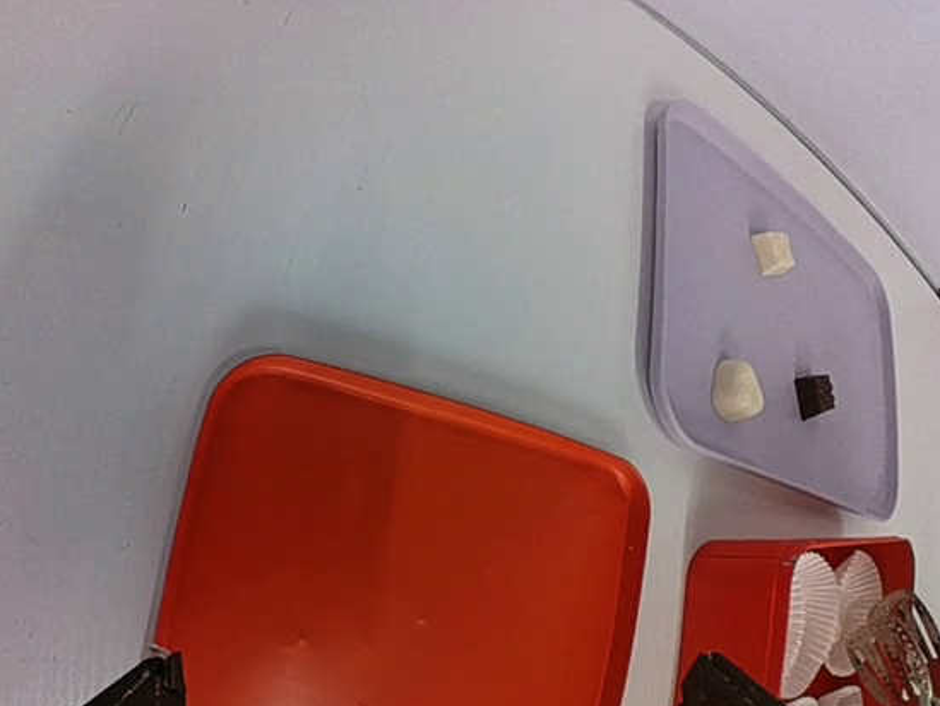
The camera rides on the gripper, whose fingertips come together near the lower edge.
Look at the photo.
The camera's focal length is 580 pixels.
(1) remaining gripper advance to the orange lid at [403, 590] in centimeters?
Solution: about 8.8 centimeters
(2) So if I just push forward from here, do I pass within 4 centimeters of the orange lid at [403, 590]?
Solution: no
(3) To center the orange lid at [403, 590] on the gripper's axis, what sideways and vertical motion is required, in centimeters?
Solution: left by 1.1 centimeters, then down by 5.7 centimeters
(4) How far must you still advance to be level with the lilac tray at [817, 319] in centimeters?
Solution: about 28.2 centimeters
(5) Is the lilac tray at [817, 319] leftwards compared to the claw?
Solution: no
